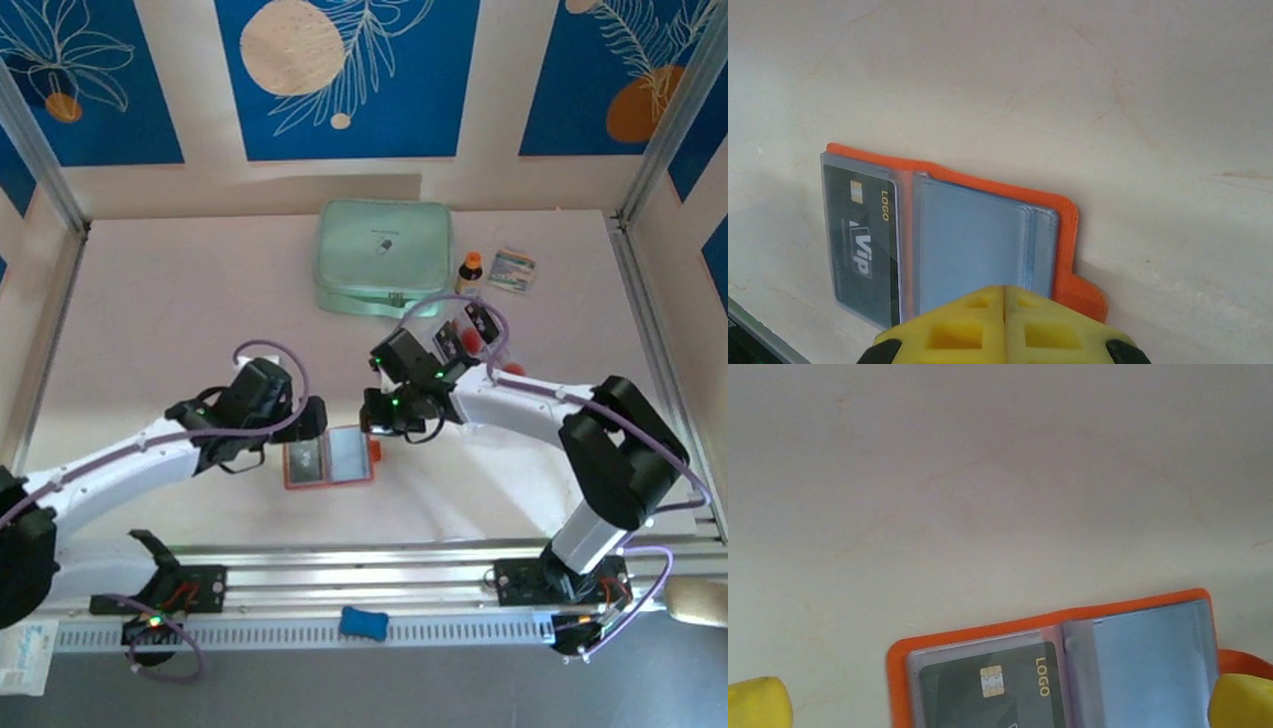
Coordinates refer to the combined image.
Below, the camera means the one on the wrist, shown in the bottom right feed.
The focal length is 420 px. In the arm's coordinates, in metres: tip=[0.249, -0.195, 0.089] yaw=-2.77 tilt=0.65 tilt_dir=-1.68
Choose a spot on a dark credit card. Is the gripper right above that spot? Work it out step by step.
Dark credit card: at (991, 724)
Where the gripper would land: (936, 653)
Offset right in the picture ≈ 0.020 m
Offset up in the picture ≈ -0.027 m
Picture right, in the arm's axes = (cos(yaw), sin(yaw)) = (cos(-2.77), sin(-2.77)) = (-0.932, -0.363)
Picture up, in the arm's axes = (-sin(yaw), cos(yaw)) = (0.363, -0.932)
Move = offset right × picture right + offset up × picture up = 0.020 × (-0.932, -0.363) + (-0.027) × (0.363, -0.932) = (-0.028, 0.018) m
Goal = tip + move = (0.249, -0.195) + (-0.028, 0.018) = (0.221, -0.177) m
Length of the move = √((-0.028)² + 0.018²) = 0.033 m
Lined up (within 0.02 m)? 0.033 ≥ 0.02, so no
